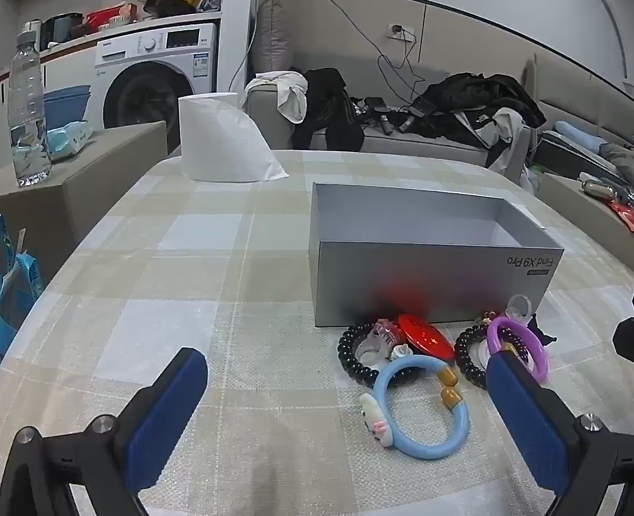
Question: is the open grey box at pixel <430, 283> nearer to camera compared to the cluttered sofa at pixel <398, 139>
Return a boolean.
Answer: True

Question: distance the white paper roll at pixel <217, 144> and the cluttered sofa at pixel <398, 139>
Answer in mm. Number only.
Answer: 1028

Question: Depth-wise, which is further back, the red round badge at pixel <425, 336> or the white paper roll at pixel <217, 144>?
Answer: white paper roll

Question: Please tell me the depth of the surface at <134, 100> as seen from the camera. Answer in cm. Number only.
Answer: 120.7

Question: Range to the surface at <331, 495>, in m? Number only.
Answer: 0.116

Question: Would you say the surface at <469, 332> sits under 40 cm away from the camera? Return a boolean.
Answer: True

